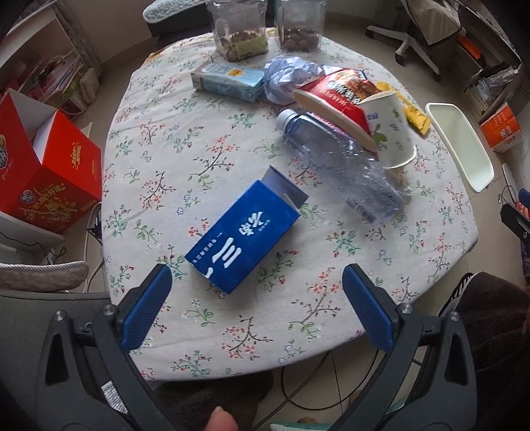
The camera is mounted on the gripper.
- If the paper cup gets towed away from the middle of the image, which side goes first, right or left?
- Right.
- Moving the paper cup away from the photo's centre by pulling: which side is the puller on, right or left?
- Right.
